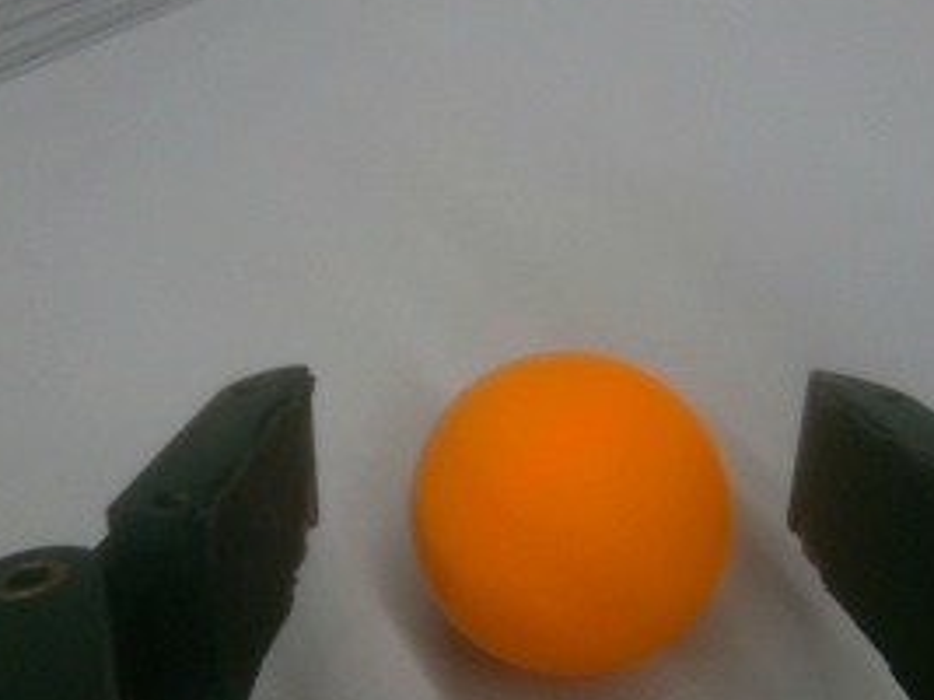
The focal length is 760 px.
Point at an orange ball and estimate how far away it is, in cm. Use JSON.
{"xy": [568, 516], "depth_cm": 8.8}
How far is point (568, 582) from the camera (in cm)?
9.0
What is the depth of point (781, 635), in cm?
11.2
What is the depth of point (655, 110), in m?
0.172
